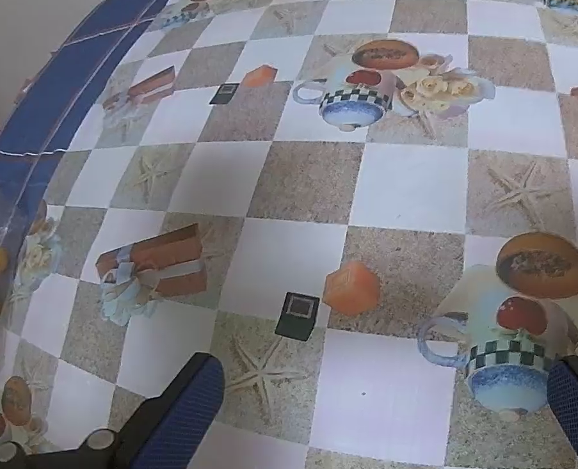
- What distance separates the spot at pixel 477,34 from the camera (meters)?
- About 0.261 m
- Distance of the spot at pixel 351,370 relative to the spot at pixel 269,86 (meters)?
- About 0.220 m
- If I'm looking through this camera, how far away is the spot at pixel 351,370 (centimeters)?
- About 18.2 cm
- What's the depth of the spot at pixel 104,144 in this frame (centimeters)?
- About 33.6 cm
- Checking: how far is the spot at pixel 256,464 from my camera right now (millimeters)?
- About 175 mm
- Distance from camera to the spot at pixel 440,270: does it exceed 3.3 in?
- Yep
